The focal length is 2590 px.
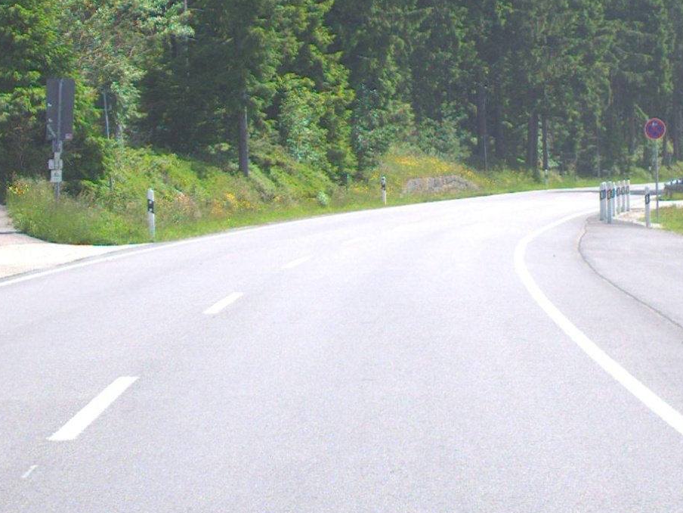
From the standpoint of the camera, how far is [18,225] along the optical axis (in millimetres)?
53114

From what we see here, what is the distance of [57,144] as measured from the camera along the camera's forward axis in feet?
192

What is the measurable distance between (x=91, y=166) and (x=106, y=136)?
0.80 metres

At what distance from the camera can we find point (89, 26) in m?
60.4

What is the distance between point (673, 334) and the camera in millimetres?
22365

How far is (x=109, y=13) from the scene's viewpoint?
60137 millimetres

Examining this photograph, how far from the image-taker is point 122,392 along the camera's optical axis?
1654 centimetres

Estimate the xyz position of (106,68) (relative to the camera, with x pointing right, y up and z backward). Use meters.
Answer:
(-5.58, 4.44, -61.38)

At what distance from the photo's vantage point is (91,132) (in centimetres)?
5351

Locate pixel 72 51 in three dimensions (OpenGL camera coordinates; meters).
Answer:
(-6.15, 4.66, -59.11)

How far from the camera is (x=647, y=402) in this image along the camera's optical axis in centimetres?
1612

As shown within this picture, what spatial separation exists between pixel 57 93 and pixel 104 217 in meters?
6.02

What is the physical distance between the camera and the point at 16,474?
40.8ft

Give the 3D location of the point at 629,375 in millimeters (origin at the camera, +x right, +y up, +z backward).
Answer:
(2005, -822, -18061)

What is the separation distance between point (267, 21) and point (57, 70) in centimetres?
2104

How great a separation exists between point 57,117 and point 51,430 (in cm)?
4370
